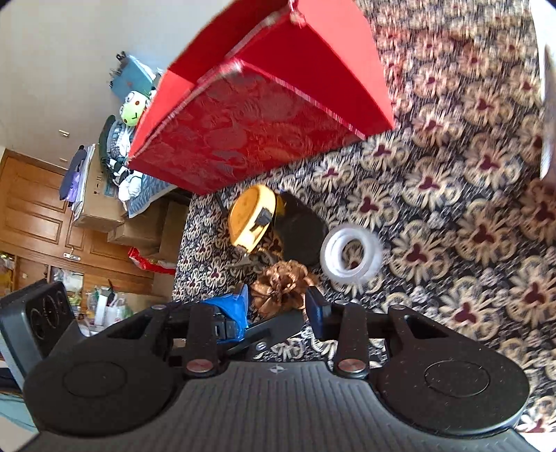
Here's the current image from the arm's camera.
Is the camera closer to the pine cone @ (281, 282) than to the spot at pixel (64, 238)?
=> yep
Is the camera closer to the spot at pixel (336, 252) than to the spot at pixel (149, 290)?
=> yep
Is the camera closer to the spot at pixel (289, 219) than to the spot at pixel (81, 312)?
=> yep
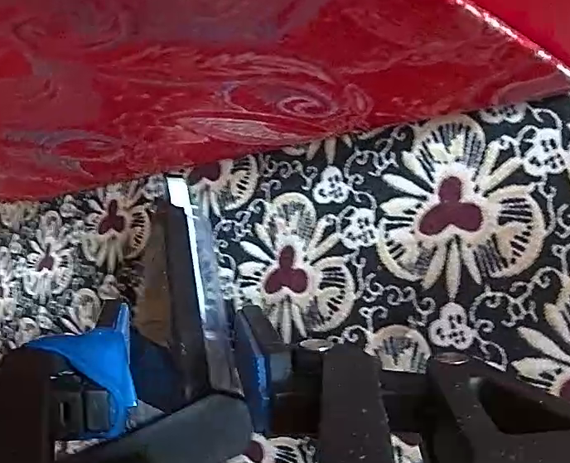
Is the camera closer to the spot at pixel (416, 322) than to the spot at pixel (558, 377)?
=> nope
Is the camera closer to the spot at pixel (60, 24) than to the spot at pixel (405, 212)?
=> yep
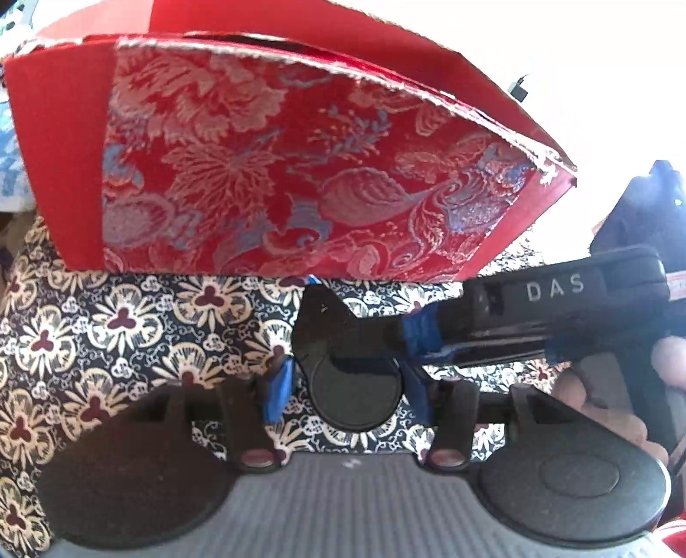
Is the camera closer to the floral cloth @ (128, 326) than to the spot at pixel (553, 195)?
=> yep
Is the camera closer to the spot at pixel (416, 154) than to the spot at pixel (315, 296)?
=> yep
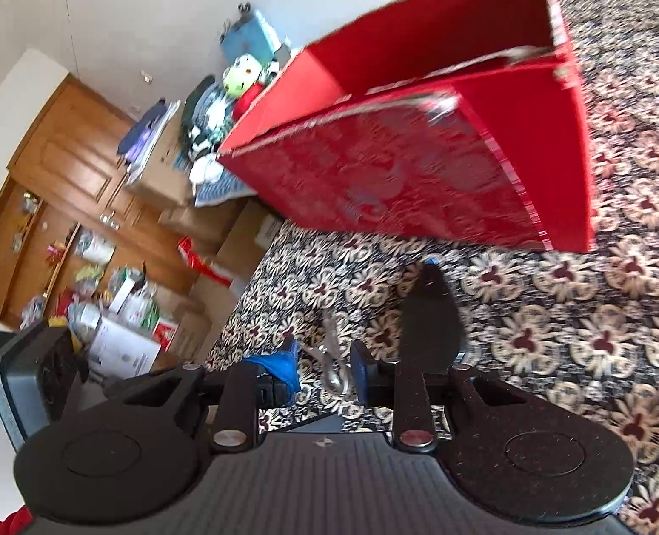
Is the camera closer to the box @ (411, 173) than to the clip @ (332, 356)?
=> yep
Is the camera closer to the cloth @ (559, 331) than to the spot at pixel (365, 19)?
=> yep
